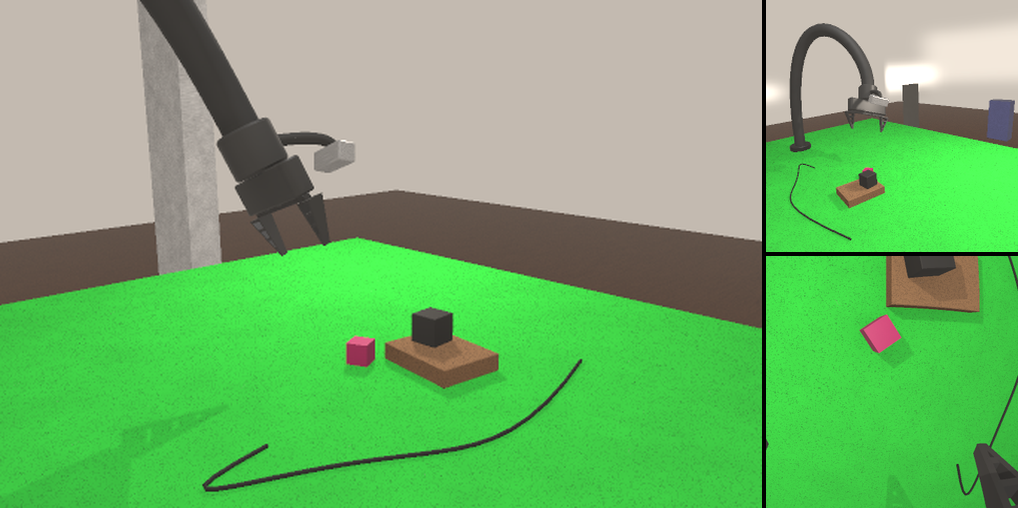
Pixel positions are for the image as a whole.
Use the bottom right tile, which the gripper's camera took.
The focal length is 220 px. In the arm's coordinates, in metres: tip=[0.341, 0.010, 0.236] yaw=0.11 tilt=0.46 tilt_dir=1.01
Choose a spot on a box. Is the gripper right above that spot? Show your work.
Box: at (934, 288)
Spot straight below the gripper: (842, 383)
Offset right in the picture ≈ 0.091 m
Offset up in the picture ≈ 0.102 m
Picture right, in the arm's axes = (cos(yaw), sin(yaw)) = (cos(0.11), sin(0.11)) = (0.994, 0.110)
Picture up, in the arm's axes = (-sin(yaw), cos(yaw)) = (-0.110, 0.994)
Move = offset right × picture right + offset up × picture up = 0.091 × (0.994, 0.110) + 0.102 × (-0.110, 0.994) = (0.079, 0.111) m
New position = tip + move = (0.341, 0.010) + (0.079, 0.111) = (0.420, 0.121) m
Distance to move = √(0.079² + 0.111²) = 0.136 m
Lined up (within 0.02 m)? 0.136 ≥ 0.02, so no
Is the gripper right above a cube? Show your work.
Cube: at (880, 334)
Spot straight below the gripper: (842, 383)
Offset right in the picture ≈ 0.033 m
Offset up in the picture ≈ 0.052 m
Picture right, in the arm's axes = (cos(yaw), sin(yaw)) = (cos(0.11), sin(0.11)) = (0.994, 0.110)
Picture up, in the arm's axes = (-sin(yaw), cos(yaw)) = (-0.110, 0.994)
Move = offset right × picture right + offset up × picture up = 0.033 × (0.994, 0.110) + 0.052 × (-0.110, 0.994) = (0.027, 0.055) m
New position = tip + move = (0.341, 0.010) + (0.027, 0.055) = (0.368, 0.065) m
Distance to move = √(0.027² + 0.055²) = 0.061 m
Lined up (within 0.02 m)? 0.061 ≥ 0.02, so no
